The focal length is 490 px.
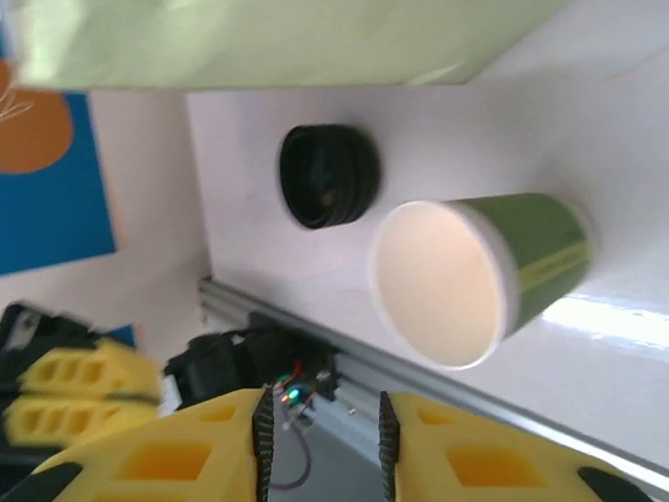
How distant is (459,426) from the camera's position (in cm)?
7.6

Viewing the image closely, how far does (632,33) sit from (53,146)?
737 millimetres

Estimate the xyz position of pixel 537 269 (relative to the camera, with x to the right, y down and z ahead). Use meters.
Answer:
(0.097, 0.009, 0.234)

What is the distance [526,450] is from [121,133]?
0.818 m

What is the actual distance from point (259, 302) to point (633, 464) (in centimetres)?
47.9

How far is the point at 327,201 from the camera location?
420 millimetres

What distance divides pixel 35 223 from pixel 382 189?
1.842 ft

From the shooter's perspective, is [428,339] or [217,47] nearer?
[217,47]

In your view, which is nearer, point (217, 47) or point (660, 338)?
point (217, 47)

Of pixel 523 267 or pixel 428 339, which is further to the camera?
pixel 428 339

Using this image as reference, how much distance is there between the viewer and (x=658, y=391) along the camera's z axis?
10.78 inches

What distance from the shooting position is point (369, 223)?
1.460 feet

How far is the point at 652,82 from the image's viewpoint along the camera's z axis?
0.796 ft

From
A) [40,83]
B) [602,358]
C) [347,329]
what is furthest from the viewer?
[347,329]

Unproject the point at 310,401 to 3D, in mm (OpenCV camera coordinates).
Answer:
(-30, 188, 610)

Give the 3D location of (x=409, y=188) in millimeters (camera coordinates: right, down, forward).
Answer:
(60, -51, 395)

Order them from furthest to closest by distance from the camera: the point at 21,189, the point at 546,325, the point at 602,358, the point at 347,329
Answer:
1. the point at 21,189
2. the point at 347,329
3. the point at 546,325
4. the point at 602,358

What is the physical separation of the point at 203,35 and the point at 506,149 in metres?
0.211

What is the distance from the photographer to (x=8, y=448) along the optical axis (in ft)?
0.664

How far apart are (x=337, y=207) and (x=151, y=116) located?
1.762ft

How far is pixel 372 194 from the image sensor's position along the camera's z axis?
415 mm

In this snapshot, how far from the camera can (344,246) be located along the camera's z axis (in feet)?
1.587

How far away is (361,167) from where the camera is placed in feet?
1.298
